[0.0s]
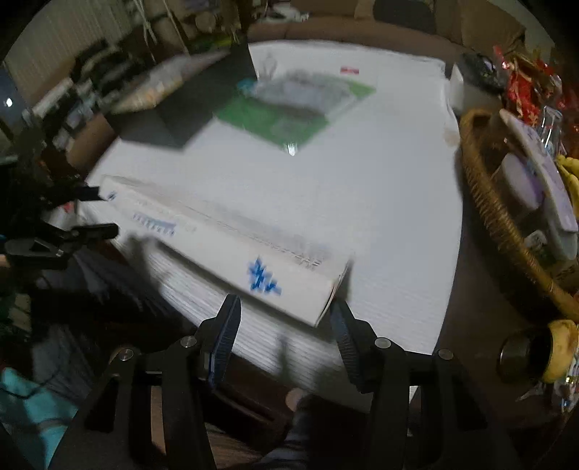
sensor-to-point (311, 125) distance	13 inches
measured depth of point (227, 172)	13 inches
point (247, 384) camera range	8 inches
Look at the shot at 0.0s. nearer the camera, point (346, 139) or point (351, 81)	point (346, 139)
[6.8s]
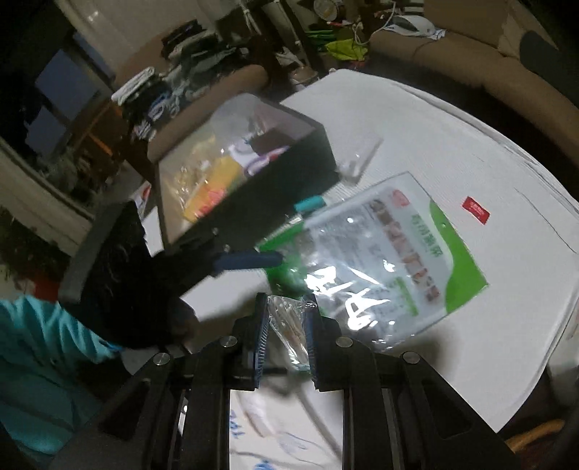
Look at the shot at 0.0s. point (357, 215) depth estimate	10 inches
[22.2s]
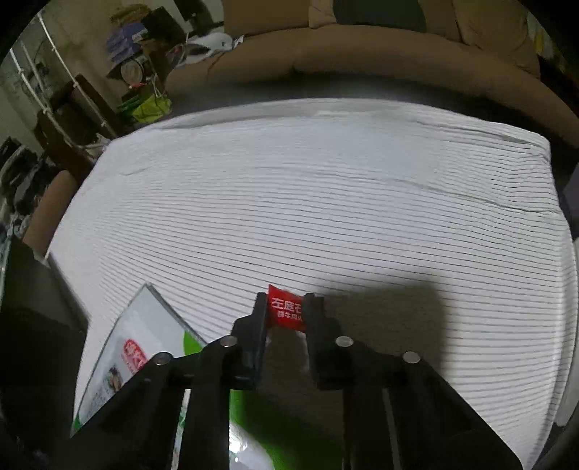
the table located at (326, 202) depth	7 inches
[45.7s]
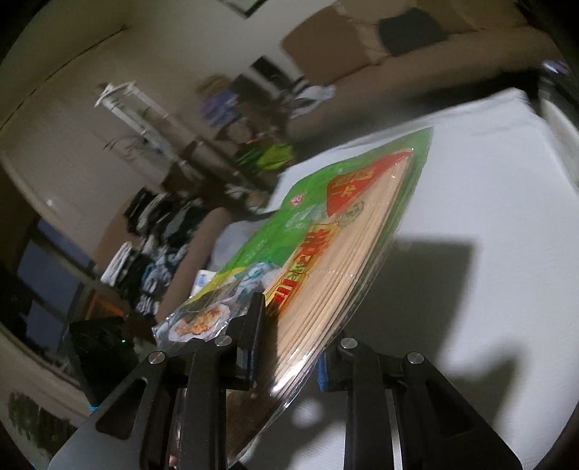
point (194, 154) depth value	54 inches
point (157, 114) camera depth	48 inches
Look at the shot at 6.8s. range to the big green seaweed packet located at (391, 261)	10 inches
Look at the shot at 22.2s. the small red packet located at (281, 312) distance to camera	4 inches
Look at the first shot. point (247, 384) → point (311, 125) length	15 inches
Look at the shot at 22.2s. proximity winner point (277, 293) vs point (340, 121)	point (277, 293)
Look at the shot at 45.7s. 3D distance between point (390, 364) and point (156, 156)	71 inches
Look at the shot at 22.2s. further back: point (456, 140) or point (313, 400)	point (456, 140)
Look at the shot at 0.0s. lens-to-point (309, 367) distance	8 inches
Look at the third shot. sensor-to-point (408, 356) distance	3 inches
